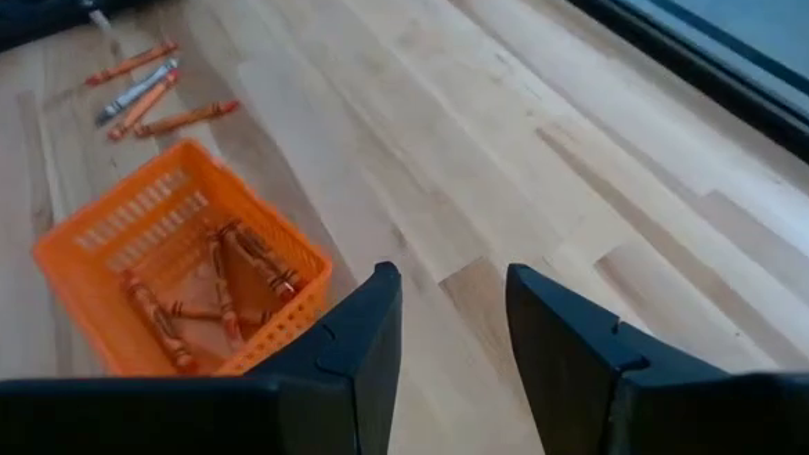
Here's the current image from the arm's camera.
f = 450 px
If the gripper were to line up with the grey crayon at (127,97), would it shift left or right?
Looks like left.
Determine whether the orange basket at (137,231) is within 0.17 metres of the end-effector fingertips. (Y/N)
N.
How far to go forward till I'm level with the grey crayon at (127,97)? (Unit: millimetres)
319 millimetres from the fingertips.
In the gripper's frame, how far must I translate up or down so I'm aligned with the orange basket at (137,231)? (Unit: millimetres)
It's 66 millimetres down.
